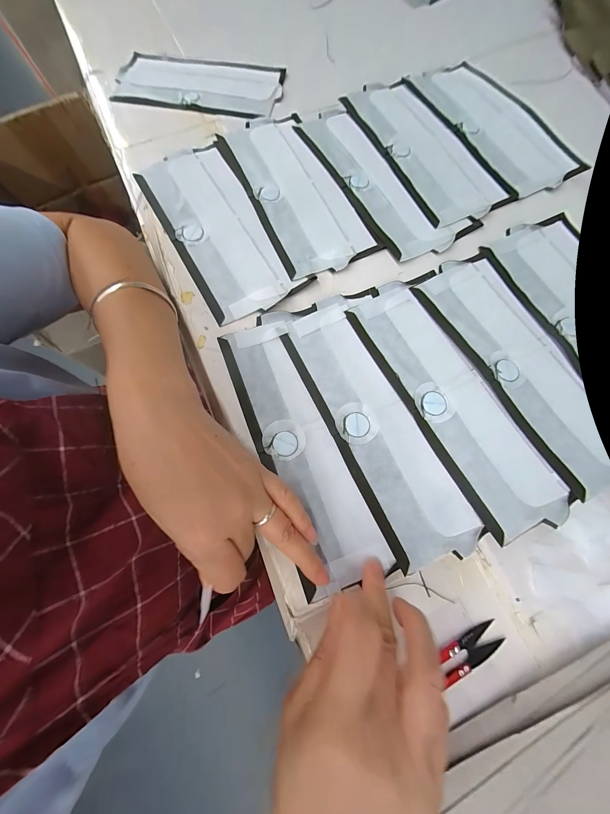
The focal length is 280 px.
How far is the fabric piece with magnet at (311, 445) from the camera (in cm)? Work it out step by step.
Edges: (242, 329), (360, 577)
Real span ~ 23.4 cm
Span in pixels = sqrt((360 - 242)**2 + (577 - 329)**2) = 275 px
Distance from the camera = focal length * real span / span in pixels = 280 * 23.4 / 275 = 23.8 cm
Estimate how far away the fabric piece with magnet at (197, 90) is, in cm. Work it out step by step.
Edges: (115, 79), (282, 94)
Real span ~ 25.0 cm
Span in pixels = sqrt((282 - 115)**2 + (94 - 79)**2) = 168 px
Distance from the camera = focal length * real span / span in pixels = 280 * 25.0 / 168 = 41.7 cm
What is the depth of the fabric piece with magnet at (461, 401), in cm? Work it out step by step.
Edges: (370, 298), (538, 523)
Real span ~ 24.6 cm
Span in pixels = sqrt((538 - 370)**2 + (523 - 298)**2) = 281 px
Distance from the camera = focal length * real span / span in pixels = 280 * 24.6 / 281 = 24.5 cm
